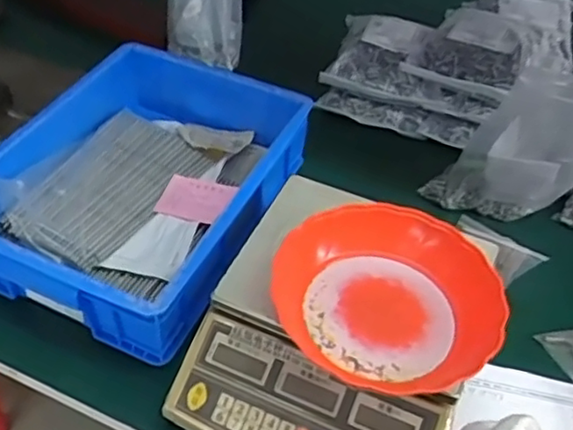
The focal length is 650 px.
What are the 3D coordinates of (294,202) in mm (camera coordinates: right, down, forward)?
(8, -14, 700)

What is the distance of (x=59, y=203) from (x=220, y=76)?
0.28 metres

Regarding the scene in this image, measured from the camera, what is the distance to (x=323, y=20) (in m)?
1.37

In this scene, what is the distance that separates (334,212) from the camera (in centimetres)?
64.4

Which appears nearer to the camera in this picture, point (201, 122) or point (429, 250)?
point (429, 250)

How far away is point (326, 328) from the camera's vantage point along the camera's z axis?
60.2 centimetres

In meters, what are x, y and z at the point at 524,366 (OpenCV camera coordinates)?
(0.261, 0.166, 0.720)

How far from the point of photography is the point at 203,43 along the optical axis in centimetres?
100.2

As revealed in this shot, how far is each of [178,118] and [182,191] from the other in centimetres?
19.0

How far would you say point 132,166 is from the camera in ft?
2.71

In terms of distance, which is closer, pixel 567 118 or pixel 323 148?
pixel 567 118

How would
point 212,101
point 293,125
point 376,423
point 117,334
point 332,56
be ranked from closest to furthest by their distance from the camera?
point 376,423 < point 117,334 < point 293,125 < point 212,101 < point 332,56

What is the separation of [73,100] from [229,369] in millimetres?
425

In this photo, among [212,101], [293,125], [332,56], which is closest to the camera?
[293,125]

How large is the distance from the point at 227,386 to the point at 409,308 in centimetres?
18.9

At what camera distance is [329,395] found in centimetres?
60.1

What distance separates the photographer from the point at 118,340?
69.4cm

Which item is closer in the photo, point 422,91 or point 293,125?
point 293,125

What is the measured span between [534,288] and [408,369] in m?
0.30

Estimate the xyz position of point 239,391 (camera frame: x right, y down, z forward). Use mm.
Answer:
(-44, 168, 613)

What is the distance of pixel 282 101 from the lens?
34.37 inches

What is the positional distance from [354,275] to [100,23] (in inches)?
28.41

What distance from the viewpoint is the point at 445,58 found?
927 mm
